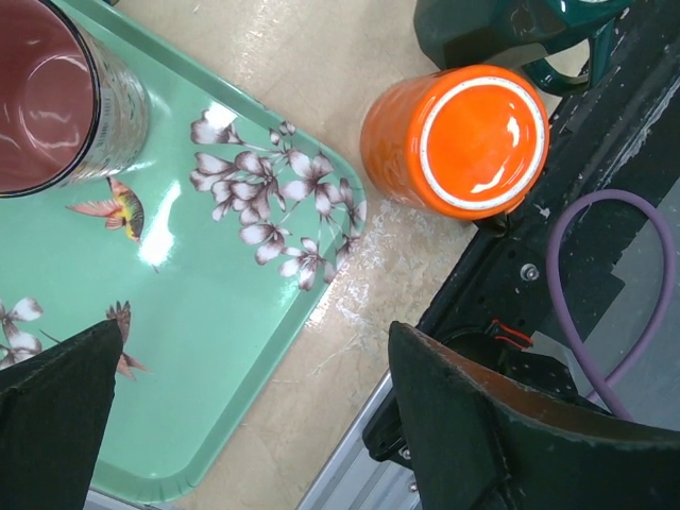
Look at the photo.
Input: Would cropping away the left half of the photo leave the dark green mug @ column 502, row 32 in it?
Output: yes
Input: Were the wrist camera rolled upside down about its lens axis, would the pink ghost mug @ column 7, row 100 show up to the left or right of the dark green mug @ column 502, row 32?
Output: right
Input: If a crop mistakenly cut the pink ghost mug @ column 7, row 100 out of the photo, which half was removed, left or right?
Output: left
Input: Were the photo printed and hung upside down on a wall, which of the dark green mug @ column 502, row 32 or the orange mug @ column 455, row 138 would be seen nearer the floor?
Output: the dark green mug
